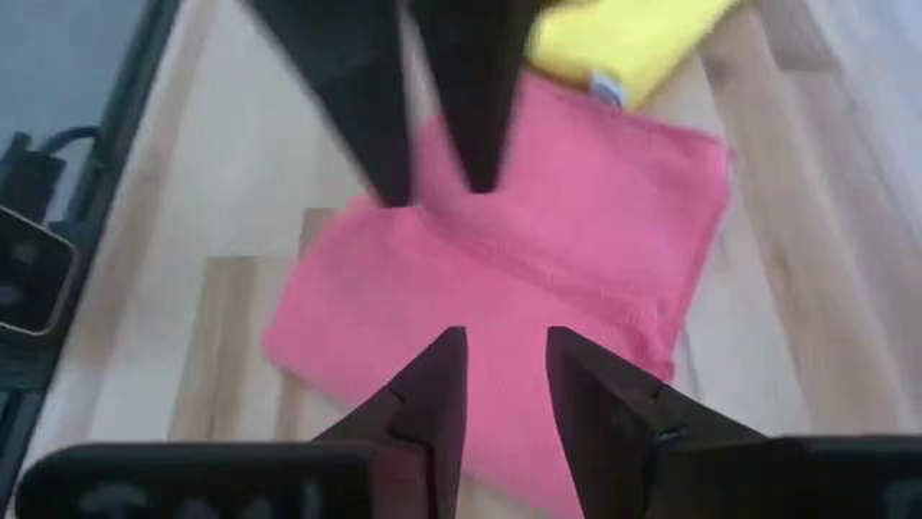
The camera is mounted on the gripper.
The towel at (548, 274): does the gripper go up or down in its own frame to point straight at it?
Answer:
down
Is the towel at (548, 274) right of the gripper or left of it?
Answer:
right
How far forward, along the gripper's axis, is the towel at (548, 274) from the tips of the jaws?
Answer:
0.106 m
